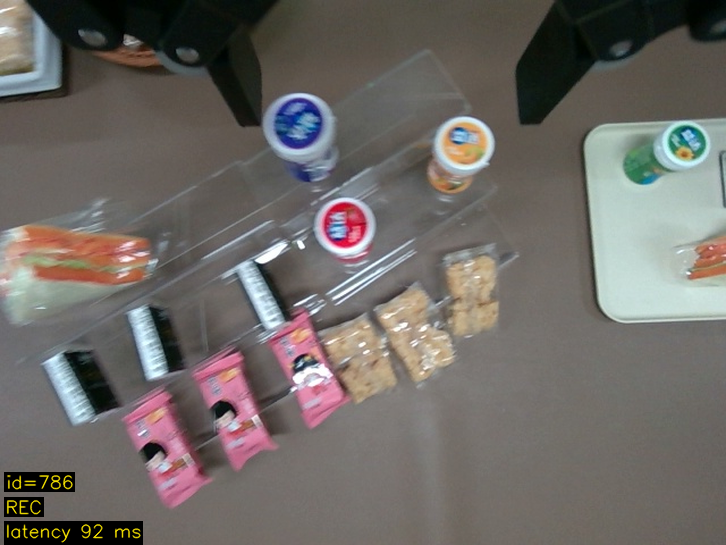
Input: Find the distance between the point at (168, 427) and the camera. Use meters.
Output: around 0.506 metres
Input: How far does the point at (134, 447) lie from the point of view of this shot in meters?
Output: around 0.564 metres
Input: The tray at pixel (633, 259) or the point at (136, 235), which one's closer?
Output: the point at (136, 235)
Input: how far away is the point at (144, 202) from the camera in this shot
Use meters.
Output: around 0.600 metres
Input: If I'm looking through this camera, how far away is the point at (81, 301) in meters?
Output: around 0.407 metres
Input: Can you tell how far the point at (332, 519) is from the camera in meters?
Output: around 0.550 metres
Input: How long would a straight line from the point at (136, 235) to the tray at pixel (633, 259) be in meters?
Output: around 0.605 metres
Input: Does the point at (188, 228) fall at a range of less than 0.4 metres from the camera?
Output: no
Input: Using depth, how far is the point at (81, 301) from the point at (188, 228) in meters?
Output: around 0.206 metres
